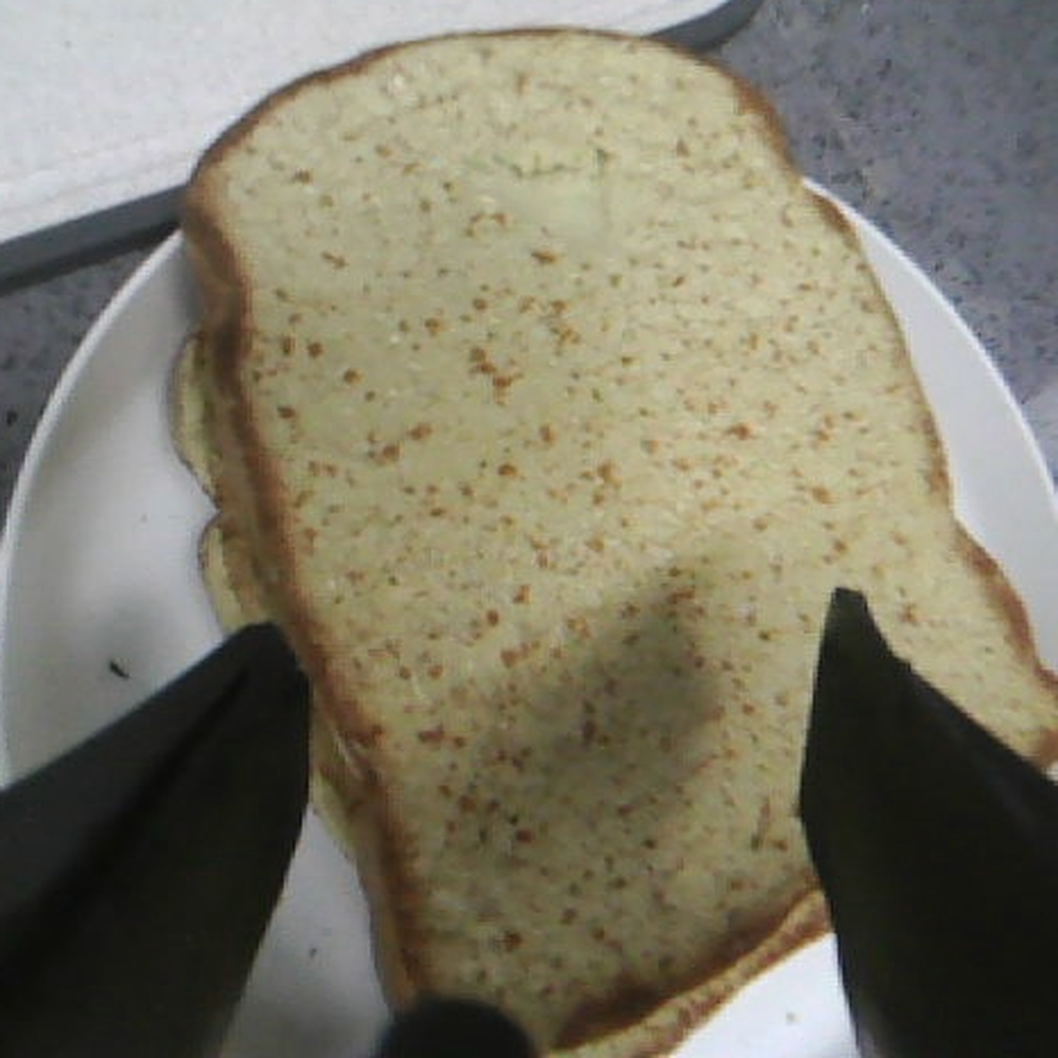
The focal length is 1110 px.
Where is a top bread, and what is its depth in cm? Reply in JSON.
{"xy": [552, 423], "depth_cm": 15.8}
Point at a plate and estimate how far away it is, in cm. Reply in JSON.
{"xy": [98, 605], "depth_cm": 16.3}
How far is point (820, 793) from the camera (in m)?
0.12
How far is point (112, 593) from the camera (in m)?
0.16
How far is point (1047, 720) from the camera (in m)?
0.18
